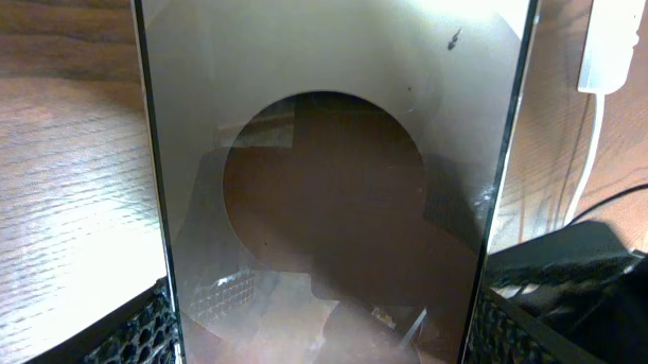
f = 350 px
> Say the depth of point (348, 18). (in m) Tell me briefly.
0.065 m, roughly.
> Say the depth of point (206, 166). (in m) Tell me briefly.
0.079 m, roughly.
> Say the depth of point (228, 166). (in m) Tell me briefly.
0.079 m, roughly.
